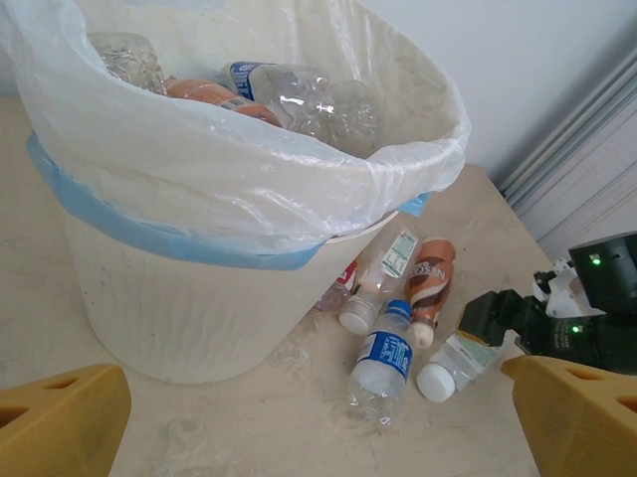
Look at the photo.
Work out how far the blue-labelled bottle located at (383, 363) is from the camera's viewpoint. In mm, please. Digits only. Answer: 398
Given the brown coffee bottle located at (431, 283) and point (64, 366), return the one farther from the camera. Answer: brown coffee bottle located at (431, 283)
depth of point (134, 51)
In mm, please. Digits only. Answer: 214
